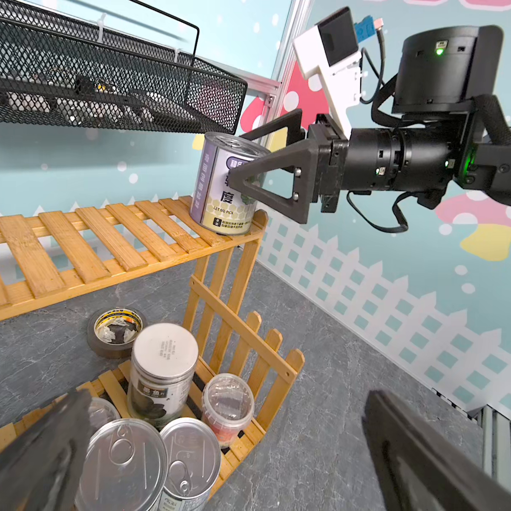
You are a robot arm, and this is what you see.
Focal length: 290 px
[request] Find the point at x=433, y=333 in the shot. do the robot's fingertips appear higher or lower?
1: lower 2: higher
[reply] 1
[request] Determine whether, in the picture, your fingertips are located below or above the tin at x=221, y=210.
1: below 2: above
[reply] 1
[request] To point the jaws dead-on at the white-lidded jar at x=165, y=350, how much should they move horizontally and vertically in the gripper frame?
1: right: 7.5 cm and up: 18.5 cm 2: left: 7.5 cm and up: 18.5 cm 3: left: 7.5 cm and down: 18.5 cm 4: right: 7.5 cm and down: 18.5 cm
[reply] 3
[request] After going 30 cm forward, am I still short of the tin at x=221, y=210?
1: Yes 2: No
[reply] 2
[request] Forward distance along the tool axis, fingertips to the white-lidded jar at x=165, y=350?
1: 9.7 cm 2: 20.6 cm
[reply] 2
